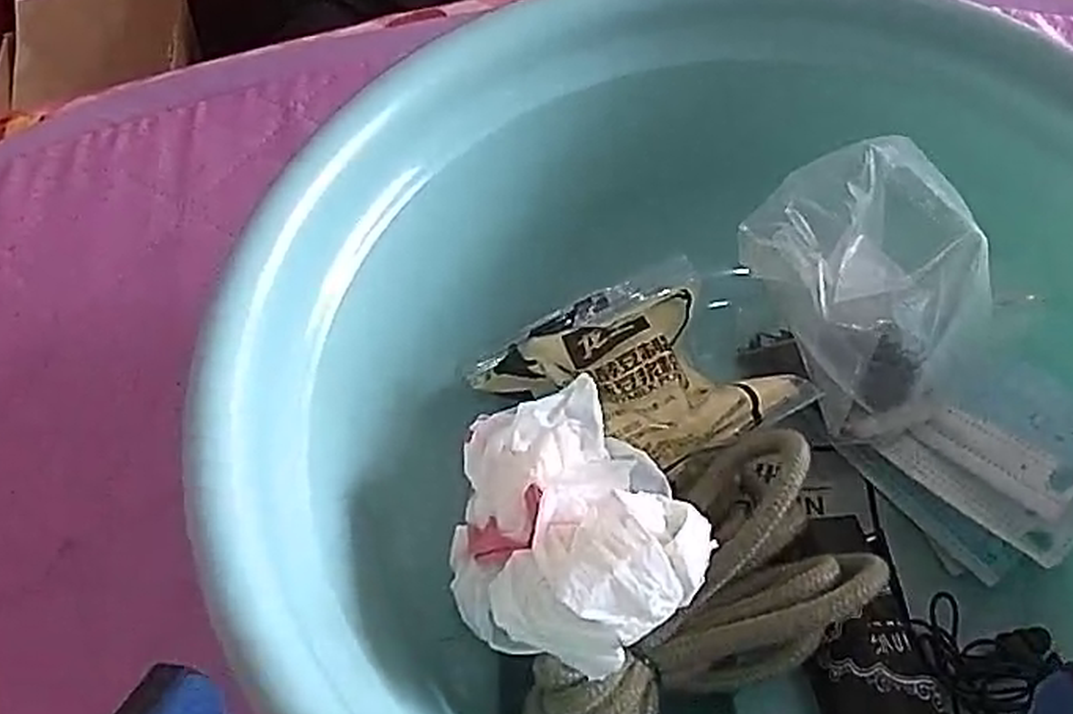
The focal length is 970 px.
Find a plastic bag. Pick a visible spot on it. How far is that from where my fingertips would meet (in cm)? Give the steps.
Where the fingertips would meet: pixel (618, 648), depth: about 13.1 cm
Plastic bag: pixel (869, 253), depth: about 22.7 cm
Forward = object depth - fingertip depth = 22.7 - 13.1 = 9.6 cm
Right of the fingertips: about 6.0 cm
Down from the fingertips: about -6.9 cm
Straight-line distance = sqrt(forward^2 + right^2 + down^2) = sqrt(9.6^2 + 6.0^2 + (-6.9)^2) = 13.3 cm
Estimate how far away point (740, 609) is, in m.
0.223
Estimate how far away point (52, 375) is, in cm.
30.0
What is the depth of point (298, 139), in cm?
36.2
